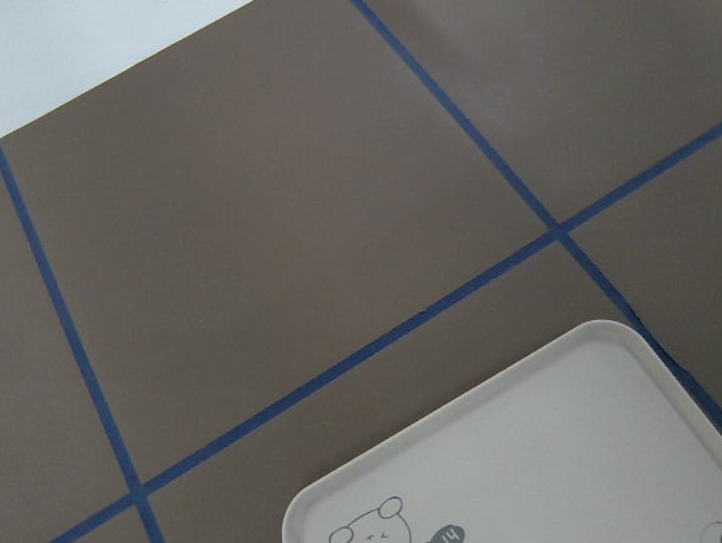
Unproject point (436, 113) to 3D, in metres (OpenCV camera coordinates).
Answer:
(0.071, -0.148, 0.567)

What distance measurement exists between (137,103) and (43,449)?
13.44 inches

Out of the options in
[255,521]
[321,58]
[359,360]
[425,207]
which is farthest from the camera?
[321,58]

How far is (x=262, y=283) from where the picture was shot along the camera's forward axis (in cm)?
52.1

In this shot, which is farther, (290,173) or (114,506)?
(290,173)

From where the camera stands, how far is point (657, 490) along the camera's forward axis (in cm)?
42.2

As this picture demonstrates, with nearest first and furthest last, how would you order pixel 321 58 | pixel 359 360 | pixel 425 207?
1. pixel 359 360
2. pixel 425 207
3. pixel 321 58

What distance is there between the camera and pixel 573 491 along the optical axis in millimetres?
429

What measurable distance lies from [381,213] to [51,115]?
0.36 metres

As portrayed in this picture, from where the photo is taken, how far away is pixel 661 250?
19.30 inches

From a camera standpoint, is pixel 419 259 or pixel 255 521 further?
pixel 419 259

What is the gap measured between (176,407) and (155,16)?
0.56m

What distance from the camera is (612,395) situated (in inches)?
17.71

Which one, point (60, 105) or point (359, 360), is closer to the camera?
point (359, 360)

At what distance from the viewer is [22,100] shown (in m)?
0.76

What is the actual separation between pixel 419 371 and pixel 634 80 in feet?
1.10

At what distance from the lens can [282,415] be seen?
0.47 m

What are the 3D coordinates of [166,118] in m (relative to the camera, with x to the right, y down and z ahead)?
(-0.194, -0.153, 0.601)

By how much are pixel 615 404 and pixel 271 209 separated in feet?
1.07

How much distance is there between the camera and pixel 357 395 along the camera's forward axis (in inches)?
18.65

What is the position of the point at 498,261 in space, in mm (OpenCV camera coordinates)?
(115, -9, 503)

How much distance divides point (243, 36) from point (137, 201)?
8.23 inches

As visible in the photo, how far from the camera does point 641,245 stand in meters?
0.49
